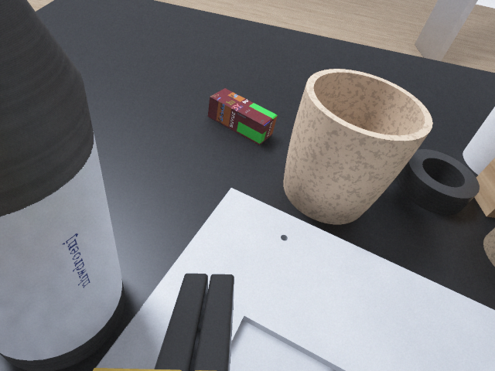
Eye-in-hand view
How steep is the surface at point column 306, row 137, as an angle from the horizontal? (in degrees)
88
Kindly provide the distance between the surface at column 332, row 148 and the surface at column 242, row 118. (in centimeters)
10.3
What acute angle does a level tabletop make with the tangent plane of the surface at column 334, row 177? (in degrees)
86
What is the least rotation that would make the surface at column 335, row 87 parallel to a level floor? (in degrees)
89
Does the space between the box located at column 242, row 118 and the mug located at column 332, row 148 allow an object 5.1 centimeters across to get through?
No.
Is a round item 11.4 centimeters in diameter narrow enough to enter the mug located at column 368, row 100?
No.
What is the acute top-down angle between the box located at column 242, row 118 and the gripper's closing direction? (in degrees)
33
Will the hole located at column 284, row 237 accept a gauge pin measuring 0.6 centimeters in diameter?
No.
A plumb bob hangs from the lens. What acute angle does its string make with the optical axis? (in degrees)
45
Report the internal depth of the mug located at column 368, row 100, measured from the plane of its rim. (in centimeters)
7.3
